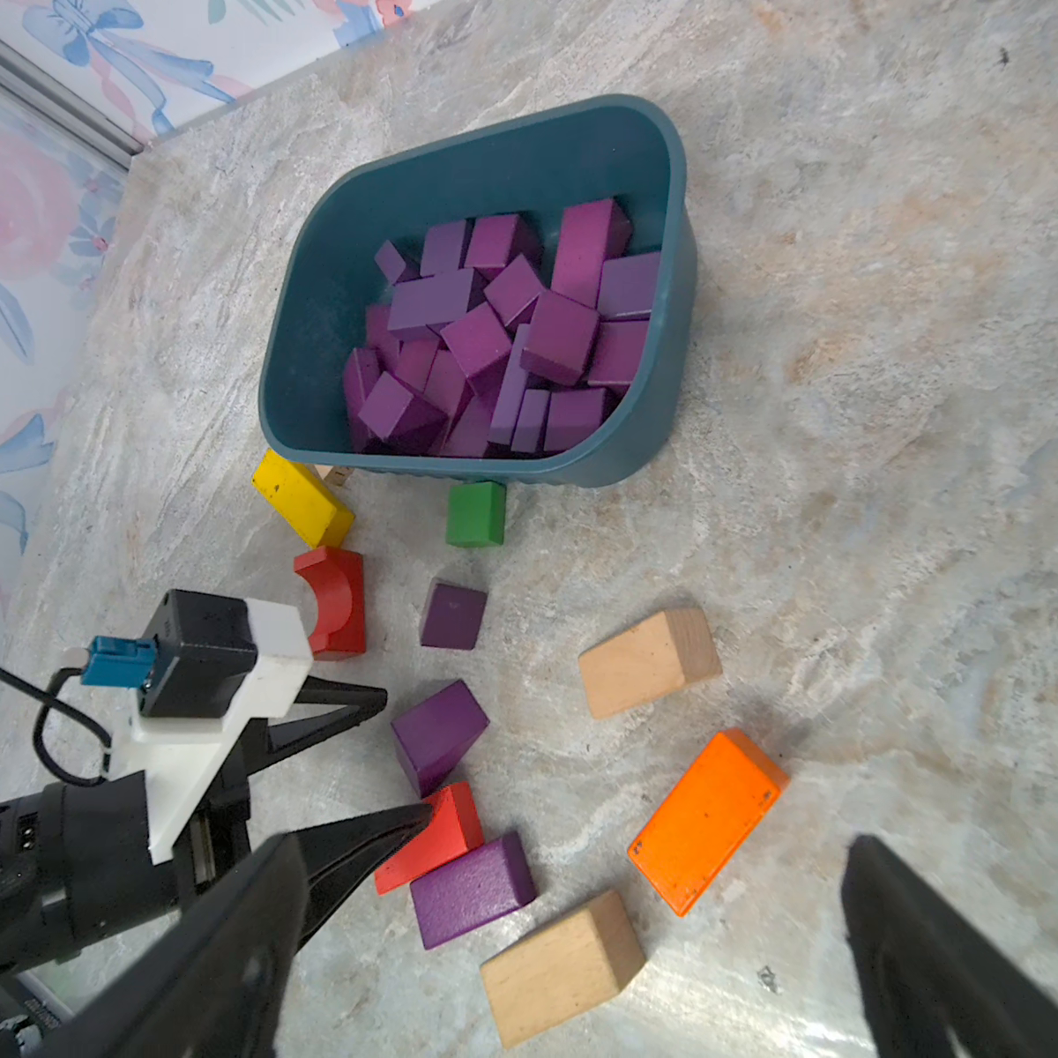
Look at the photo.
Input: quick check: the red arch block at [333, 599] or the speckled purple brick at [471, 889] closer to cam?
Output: The speckled purple brick
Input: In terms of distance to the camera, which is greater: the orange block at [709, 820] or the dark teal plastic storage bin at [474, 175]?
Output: The dark teal plastic storage bin
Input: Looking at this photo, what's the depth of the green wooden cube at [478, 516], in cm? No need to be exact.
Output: Approx. 33 cm
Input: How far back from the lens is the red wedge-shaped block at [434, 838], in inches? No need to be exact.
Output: Approx. 12 in
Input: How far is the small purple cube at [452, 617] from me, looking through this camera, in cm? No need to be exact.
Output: Approx. 32 cm
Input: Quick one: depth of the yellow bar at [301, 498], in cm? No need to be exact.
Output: Approx. 39 cm
